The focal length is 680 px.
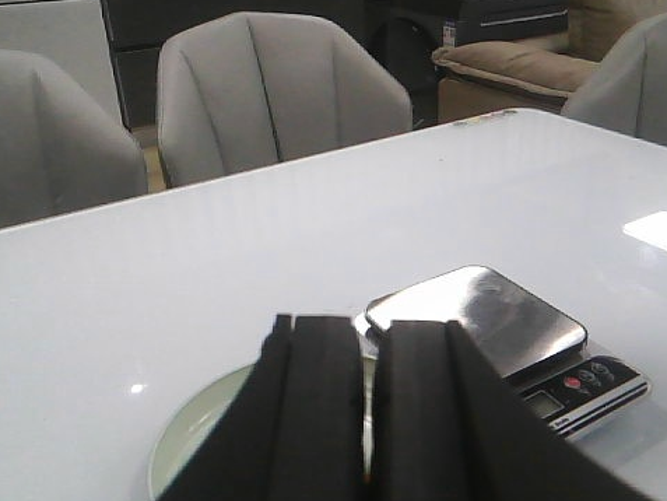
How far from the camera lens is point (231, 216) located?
0.853m

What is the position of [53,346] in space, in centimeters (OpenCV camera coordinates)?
(-24.5, 8.3, 62.8)

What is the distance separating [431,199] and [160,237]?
332 mm

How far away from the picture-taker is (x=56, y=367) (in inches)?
23.63

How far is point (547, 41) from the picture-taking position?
2.090 metres

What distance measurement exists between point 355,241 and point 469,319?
0.244m

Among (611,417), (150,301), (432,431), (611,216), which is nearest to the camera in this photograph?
(432,431)

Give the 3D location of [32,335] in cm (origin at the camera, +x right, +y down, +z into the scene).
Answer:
(-27.1, 7.6, 64.6)

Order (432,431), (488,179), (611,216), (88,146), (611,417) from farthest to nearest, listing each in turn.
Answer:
(88,146), (488,179), (611,216), (611,417), (432,431)

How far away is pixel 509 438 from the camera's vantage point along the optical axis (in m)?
0.081

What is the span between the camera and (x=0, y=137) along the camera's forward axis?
107.5 cm

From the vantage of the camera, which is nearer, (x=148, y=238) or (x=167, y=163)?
(x=148, y=238)

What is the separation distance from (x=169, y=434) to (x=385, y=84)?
0.924 m

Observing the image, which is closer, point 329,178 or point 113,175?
point 329,178

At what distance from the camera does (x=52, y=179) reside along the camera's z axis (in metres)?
1.102

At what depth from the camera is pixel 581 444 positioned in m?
0.478

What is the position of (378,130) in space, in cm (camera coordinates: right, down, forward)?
(8.5, -22.8, 129.2)

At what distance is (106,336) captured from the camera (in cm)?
63.6

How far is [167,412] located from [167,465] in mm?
85

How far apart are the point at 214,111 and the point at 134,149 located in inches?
7.43

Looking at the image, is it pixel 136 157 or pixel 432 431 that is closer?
pixel 432 431

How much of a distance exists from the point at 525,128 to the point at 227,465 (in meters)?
1.085

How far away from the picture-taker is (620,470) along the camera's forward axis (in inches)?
17.92
